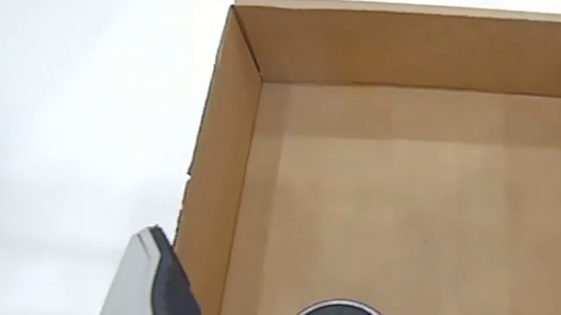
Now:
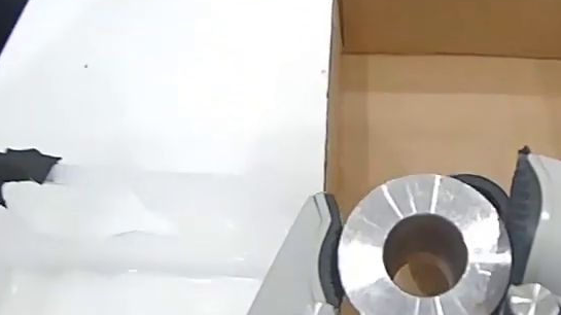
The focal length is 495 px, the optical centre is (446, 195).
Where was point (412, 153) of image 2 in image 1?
[326, 216]
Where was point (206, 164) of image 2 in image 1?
[82, 221]
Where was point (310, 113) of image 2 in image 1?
hidden
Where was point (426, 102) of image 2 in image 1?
[354, 148]
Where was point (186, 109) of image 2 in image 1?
[71, 148]
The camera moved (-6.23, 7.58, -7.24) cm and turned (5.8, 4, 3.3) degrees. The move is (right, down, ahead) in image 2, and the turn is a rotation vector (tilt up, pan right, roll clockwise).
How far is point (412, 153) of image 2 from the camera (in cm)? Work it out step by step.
In image 1: (326, 216)
Lens distortion: small
Corrected for the turn = (326, 216) rotated by (-5.8, -4, -3.3) degrees = (290, 276)
Disparity in y = 276 - 153 = 123 px
Pixels from centre = 276 - 195 = 81 px
Depth = (focal length · move down - pixels from centre · move ahead) / disparity = (495 · 7.58 - 81 · (-7.24)) / 123 = (3752.1 - (-586.44)) / 123 = 4338.54 / 123 = 35.3 cm
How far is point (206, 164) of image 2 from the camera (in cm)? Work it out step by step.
In image 1: (82, 221)
Lens distortion: too large to triangulate
Estimated depth ≈ 32.9 cm
